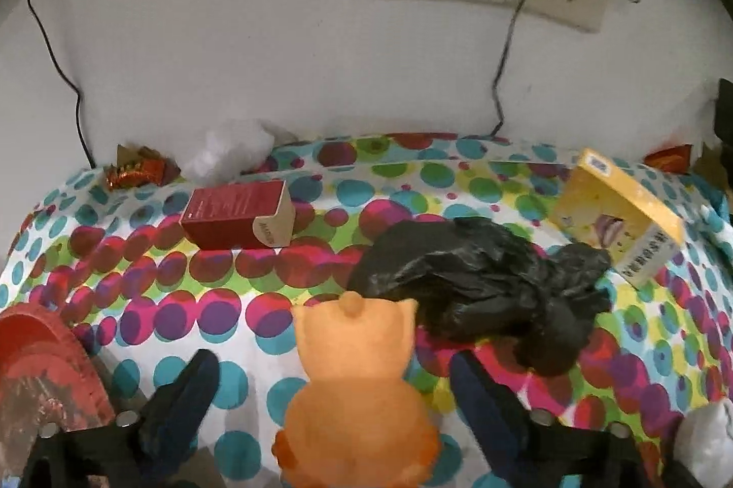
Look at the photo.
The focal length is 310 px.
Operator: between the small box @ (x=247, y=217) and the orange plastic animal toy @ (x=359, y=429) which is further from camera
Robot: the small box
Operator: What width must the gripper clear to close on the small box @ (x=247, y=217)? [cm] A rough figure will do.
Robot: 4 cm
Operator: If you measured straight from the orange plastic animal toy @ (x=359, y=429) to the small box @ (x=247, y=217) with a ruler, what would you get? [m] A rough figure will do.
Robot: 0.12 m
